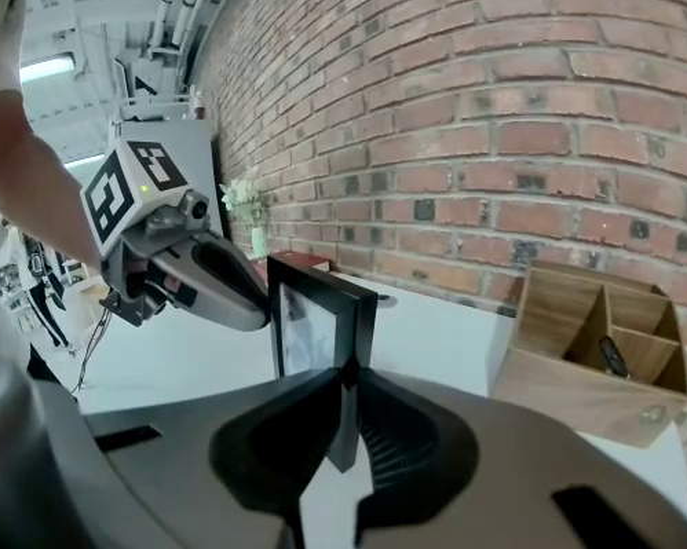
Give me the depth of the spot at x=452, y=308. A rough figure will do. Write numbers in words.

Three hundred forty-four millimetres.

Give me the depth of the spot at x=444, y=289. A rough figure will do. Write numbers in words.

Three hundred seventy-three millimetres.

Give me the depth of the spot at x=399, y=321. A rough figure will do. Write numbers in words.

Three hundred thirty-three millimetres.

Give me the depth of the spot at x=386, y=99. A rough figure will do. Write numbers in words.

Three hundred twenty-eight millimetres.

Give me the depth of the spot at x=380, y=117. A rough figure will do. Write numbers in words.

Three hundred fifty-one millimetres.

